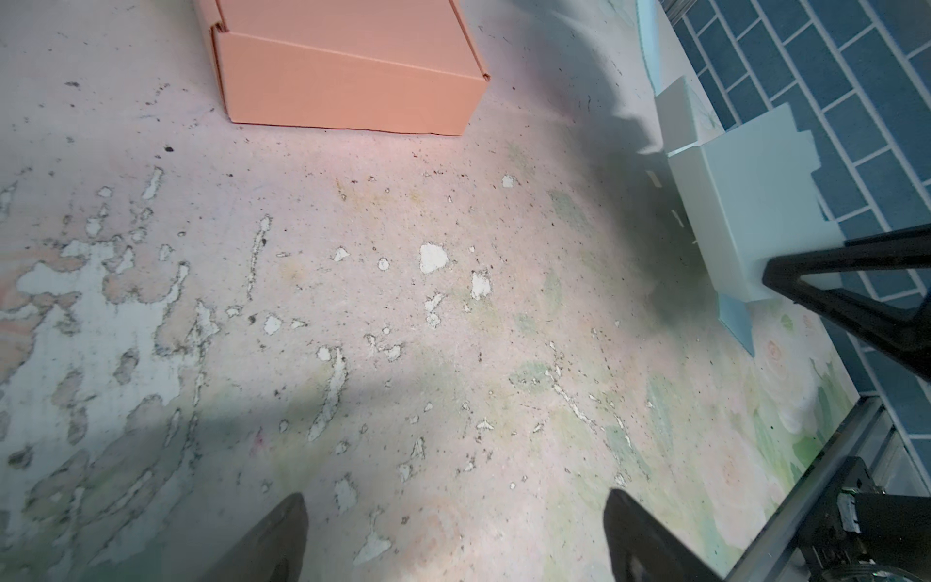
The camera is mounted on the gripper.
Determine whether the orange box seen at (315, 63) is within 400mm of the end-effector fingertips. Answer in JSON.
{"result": true}

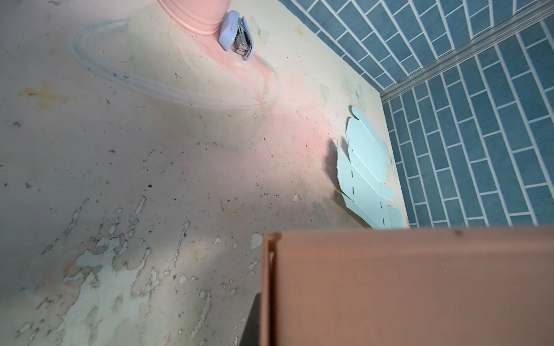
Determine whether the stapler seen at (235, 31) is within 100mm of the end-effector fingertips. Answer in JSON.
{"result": false}

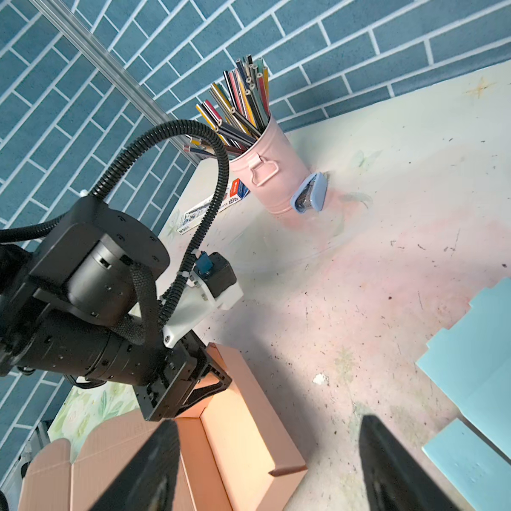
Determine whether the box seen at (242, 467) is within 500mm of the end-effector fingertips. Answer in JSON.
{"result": true}

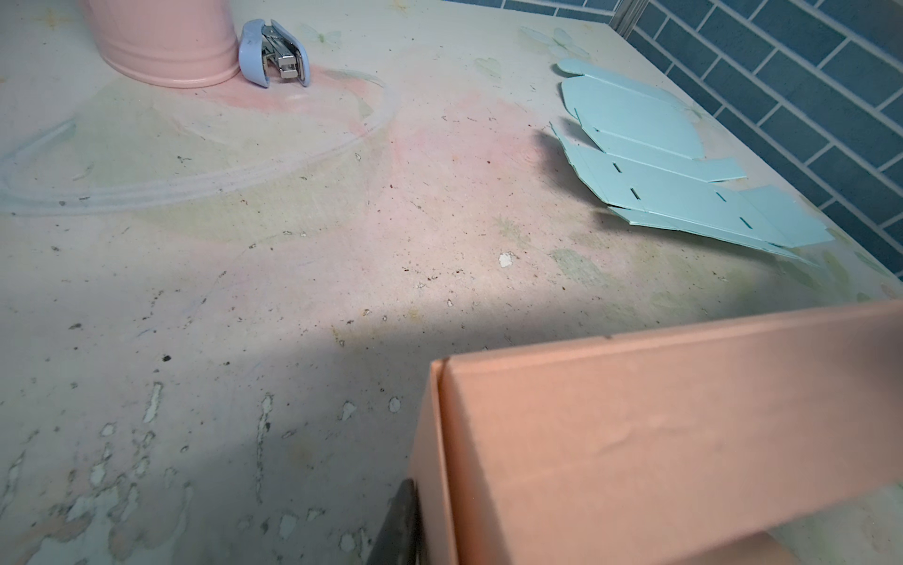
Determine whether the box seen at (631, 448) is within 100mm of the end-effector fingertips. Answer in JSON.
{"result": true}

